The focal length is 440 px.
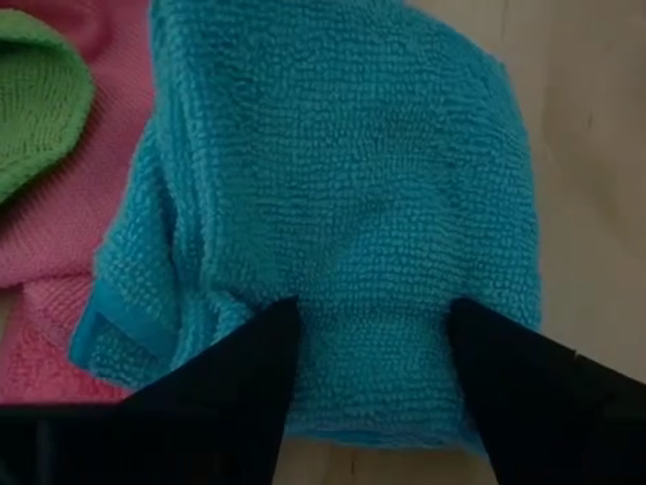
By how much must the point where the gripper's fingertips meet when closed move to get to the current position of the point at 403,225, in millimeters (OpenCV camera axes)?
(6, -24, 2)

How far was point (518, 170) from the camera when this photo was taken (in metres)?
0.113

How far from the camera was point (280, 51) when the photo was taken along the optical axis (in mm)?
108

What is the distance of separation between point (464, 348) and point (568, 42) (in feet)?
0.405

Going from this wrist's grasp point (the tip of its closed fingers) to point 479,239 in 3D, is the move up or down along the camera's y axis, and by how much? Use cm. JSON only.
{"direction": "up", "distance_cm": 2.1}

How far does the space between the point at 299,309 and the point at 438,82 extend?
6.8 cm

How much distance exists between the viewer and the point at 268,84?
0.109m

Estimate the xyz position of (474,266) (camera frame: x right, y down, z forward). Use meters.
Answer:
(0.039, 0.006, 0.109)

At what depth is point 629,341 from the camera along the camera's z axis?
11.3cm

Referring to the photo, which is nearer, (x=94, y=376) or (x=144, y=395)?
(x=144, y=395)

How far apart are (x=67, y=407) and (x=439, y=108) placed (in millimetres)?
104

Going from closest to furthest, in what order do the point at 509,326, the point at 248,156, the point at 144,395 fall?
1. the point at 144,395
2. the point at 509,326
3. the point at 248,156

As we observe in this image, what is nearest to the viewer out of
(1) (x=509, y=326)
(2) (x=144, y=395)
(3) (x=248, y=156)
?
(2) (x=144, y=395)

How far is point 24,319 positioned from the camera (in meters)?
0.124

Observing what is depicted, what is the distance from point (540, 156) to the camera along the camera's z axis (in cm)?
13.4

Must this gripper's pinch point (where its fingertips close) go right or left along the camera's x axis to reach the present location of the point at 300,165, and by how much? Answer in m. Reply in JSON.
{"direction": "left", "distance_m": 0.020}

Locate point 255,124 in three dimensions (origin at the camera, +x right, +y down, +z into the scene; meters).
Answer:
(-0.017, -0.029, 0.109)

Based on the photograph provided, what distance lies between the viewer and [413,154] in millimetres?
114

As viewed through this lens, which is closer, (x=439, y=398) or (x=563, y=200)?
(x=439, y=398)

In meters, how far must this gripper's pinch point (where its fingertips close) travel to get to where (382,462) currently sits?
0.036

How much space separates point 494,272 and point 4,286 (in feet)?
0.436

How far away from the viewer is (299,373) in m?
0.104

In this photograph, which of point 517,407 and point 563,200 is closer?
point 517,407

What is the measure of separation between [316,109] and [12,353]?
0.106 meters

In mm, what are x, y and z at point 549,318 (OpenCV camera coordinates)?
(62, 21, 116)

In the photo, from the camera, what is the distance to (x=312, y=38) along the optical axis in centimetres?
10.8
